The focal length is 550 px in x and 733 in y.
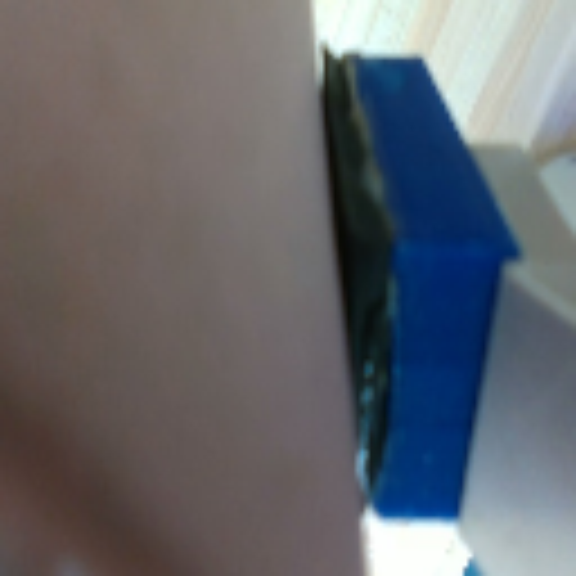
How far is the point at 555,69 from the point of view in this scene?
606 millimetres

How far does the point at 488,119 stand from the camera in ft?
2.025

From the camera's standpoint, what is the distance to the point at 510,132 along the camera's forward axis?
62.6 centimetres

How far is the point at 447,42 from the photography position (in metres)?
0.584

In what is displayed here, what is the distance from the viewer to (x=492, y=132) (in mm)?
623

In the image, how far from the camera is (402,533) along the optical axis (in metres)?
0.829

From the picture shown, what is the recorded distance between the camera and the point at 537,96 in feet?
2.016
